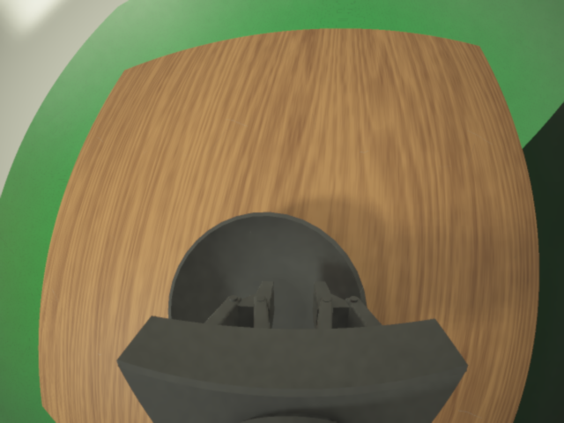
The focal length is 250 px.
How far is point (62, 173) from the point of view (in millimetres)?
1478

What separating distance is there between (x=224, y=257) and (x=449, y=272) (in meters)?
0.19

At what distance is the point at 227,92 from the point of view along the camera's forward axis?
0.29 metres

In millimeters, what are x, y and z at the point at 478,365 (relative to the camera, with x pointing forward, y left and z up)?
(139, -167, -131)

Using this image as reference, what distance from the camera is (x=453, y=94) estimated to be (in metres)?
0.22

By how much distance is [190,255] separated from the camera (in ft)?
0.61

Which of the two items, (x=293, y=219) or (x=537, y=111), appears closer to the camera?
(x=293, y=219)

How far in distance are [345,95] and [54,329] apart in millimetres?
527

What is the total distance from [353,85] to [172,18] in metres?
2.77

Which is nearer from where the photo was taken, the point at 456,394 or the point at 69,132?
the point at 456,394

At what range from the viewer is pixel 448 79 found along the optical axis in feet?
0.75

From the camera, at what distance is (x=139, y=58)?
171.2cm

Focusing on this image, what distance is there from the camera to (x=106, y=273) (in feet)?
0.82

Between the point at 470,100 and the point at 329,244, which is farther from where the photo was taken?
the point at 470,100

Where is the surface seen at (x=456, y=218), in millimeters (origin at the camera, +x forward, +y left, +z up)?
(184, -153, -6)

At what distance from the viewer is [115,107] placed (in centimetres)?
35.9

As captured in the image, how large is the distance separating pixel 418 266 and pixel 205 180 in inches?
8.58

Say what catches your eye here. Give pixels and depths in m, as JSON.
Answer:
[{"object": "bowl", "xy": [258, 259], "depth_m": 0.206}]
